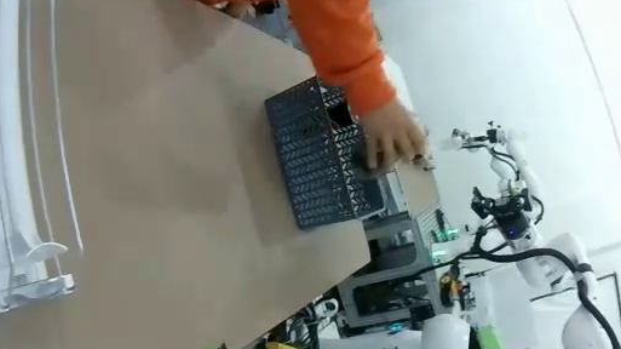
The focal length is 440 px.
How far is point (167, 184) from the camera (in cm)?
55.3
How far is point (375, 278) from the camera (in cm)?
305.4
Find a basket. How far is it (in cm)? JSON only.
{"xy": [316, 148], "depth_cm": 83.3}
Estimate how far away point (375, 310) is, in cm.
319.0
